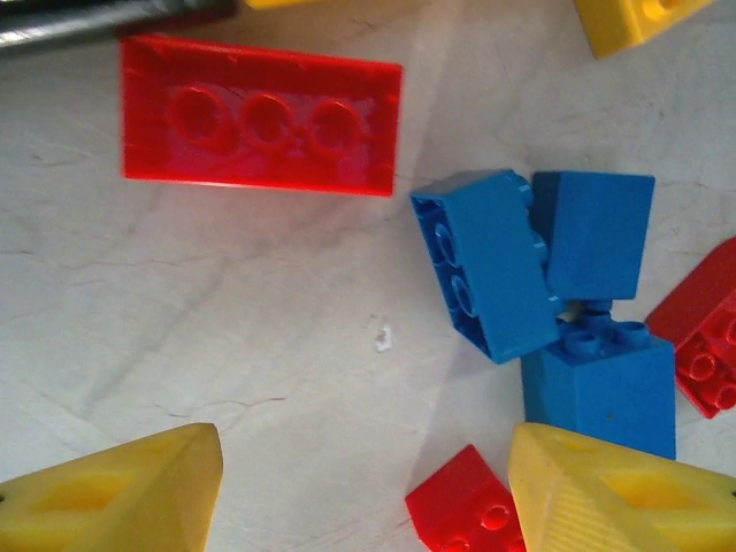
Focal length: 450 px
From where the picture was taken, the long red brick located at column 262, row 115 is about 10.6 centimeters away.
From where the picture was taken, the surface at column 361, row 202 is about 13.6 centimeters away.
From where the picture was taken, the small red brick located at column 465, row 506 is about 14.1 centimeters away.
From where the picture was taken, the surface at column 377, row 327 is about 14.5 centimeters away.
From where the picture was taken, the surface at column 559, row 43 is about 13.6 centimeters away.
From where the picture was taken, the surface at column 705, row 405 is about 15.2 centimeters away.
